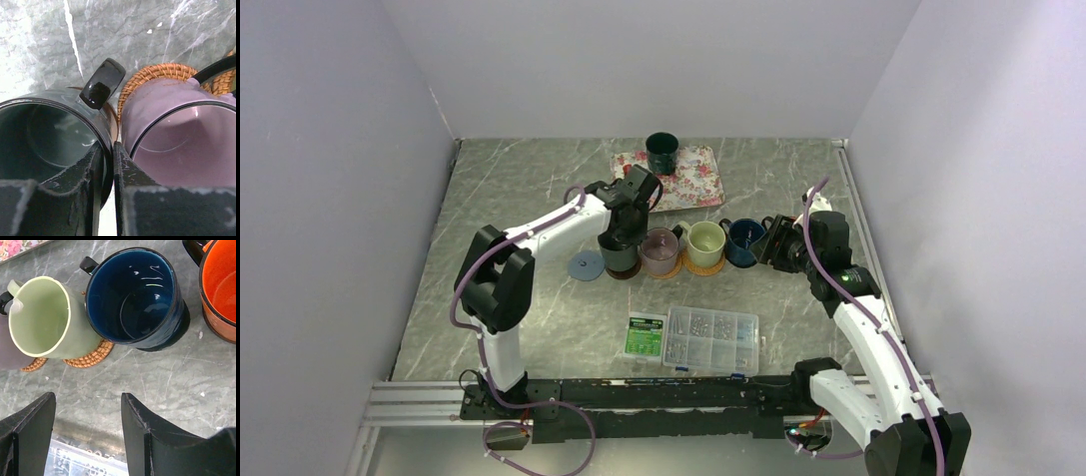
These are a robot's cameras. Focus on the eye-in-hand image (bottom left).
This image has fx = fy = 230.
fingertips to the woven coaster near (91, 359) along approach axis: 134 millimetres
